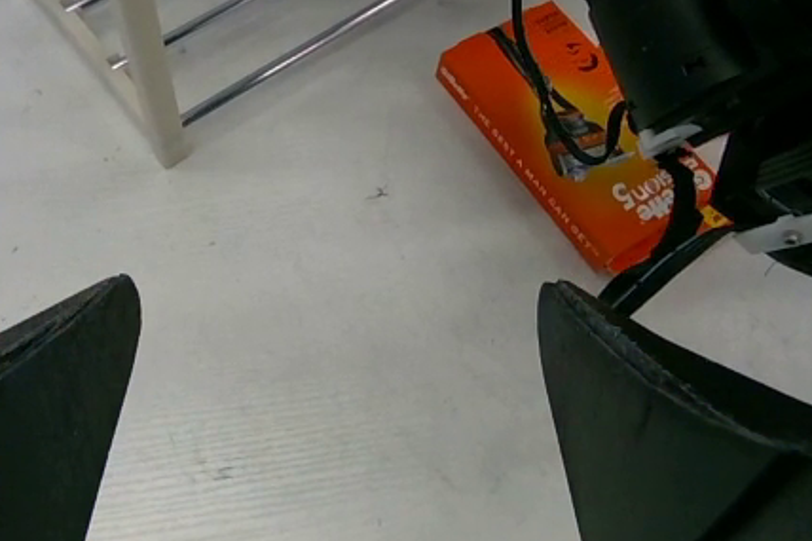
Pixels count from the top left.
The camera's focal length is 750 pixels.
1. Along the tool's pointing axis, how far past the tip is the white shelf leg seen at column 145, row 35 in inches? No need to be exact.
8in
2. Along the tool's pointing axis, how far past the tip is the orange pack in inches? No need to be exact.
8in
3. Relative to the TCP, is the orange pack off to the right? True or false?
true
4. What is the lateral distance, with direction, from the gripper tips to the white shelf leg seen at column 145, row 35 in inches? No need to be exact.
4in left
